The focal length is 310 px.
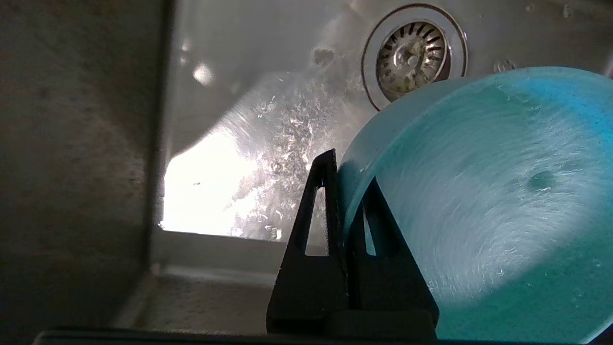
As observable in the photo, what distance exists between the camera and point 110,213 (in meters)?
0.223

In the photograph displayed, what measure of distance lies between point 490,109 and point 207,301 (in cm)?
29.9

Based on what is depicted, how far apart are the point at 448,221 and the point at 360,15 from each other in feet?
0.752

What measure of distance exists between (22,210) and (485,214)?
0.695 feet

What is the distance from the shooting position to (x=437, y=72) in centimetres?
32.4

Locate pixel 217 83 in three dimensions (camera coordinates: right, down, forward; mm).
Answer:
(-86, -89, 298)

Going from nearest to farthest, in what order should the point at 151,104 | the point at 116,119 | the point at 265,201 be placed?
the point at 116,119 → the point at 151,104 → the point at 265,201

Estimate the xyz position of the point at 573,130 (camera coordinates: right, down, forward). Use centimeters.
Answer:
(10.4, -1.8, 12.0)

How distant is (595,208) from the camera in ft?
0.420

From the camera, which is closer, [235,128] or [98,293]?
[98,293]

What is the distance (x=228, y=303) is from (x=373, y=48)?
0.297 meters

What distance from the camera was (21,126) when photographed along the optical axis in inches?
5.13

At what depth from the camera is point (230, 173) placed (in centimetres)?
32.5

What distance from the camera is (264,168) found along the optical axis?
0.330m

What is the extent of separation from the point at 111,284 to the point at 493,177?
0.271 meters

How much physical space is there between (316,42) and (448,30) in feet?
0.447

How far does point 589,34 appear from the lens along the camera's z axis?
33.4 cm

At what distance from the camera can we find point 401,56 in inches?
12.46

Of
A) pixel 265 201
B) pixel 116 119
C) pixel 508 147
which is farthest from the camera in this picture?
pixel 265 201

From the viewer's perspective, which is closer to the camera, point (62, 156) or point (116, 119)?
point (62, 156)

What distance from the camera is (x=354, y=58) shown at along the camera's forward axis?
1.015 ft

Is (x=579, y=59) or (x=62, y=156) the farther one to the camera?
(x=579, y=59)

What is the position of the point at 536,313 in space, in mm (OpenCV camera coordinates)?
(97, 58, 130)
